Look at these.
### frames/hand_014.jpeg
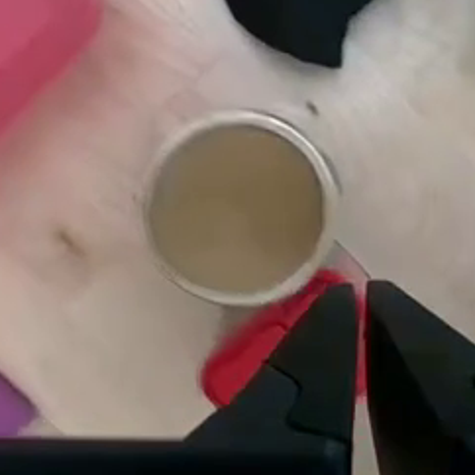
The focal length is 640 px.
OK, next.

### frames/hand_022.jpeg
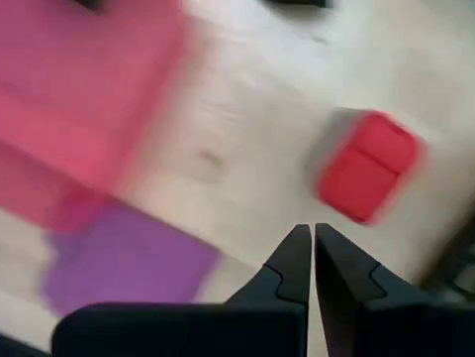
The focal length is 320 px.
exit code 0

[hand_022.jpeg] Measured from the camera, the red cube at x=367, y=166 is 19.2 cm away.
